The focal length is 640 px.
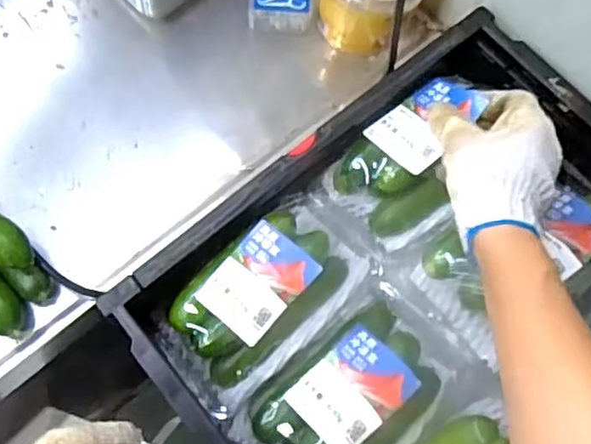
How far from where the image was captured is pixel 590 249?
1.681 ft

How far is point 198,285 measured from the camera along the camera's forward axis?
492mm

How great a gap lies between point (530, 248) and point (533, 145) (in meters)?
0.078

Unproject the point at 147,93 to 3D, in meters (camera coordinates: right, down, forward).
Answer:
(-0.142, -0.121, 0.584)

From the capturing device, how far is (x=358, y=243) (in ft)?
1.773

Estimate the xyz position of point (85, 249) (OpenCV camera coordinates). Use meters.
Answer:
(-0.183, 0.023, 0.529)

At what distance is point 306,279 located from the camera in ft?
1.608

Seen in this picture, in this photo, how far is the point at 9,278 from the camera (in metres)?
0.481

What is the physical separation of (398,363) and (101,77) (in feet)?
1.181

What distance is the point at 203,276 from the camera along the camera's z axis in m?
0.496

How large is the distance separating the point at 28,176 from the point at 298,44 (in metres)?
0.280

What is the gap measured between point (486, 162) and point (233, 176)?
0.215 meters

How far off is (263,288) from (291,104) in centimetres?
19.1

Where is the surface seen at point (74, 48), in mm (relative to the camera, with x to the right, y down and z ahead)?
(-216, -168, 585)

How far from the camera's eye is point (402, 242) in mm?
536

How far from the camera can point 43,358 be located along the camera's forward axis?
1.731 feet

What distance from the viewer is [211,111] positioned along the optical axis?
58.7 centimetres
